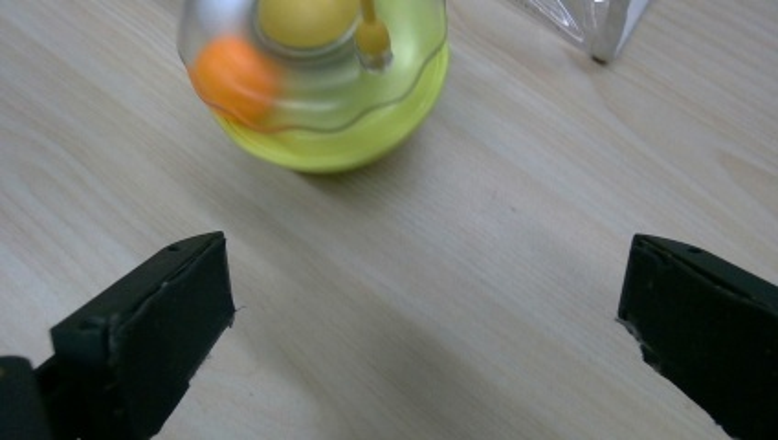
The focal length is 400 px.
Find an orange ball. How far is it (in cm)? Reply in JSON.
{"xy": [233, 74], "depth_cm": 12.4}
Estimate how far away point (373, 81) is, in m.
0.130
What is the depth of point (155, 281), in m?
0.066
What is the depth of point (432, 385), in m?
0.147
